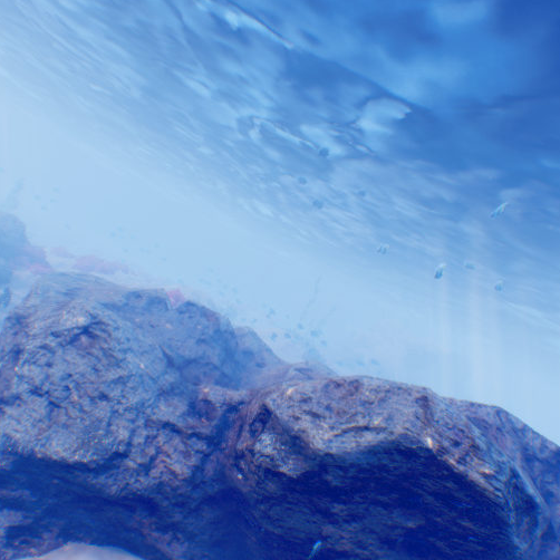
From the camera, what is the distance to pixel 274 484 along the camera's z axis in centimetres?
550

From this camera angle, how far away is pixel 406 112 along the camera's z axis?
11.6m

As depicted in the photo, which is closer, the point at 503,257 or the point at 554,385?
the point at 503,257

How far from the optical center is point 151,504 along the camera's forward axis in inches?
238

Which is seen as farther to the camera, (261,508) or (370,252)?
(370,252)

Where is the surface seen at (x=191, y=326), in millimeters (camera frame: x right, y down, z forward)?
(-2764, 1426, 10923)

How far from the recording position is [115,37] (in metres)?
15.9

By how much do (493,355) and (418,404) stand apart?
208 feet

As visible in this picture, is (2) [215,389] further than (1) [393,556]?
Yes

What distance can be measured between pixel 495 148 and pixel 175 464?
12.3 metres

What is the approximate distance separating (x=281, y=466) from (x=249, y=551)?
2.35m

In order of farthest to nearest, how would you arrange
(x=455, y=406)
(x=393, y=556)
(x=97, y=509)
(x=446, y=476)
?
1. (x=455, y=406)
2. (x=97, y=509)
3. (x=393, y=556)
4. (x=446, y=476)

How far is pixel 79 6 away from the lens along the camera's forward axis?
14.7 metres

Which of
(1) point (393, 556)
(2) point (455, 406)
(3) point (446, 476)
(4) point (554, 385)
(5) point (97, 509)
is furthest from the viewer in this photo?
(4) point (554, 385)

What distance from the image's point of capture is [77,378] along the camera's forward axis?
22.6ft

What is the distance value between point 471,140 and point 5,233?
21.5 m

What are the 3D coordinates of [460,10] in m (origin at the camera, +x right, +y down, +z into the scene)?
(3.79, -5.70, 7.65)

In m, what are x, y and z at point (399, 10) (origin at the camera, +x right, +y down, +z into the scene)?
(2.74, -6.21, 8.26)

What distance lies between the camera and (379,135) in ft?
44.6

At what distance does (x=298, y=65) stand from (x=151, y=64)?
9.13 m

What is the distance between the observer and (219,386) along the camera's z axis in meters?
8.86

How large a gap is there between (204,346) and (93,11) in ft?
49.7

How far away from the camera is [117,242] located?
71417 millimetres
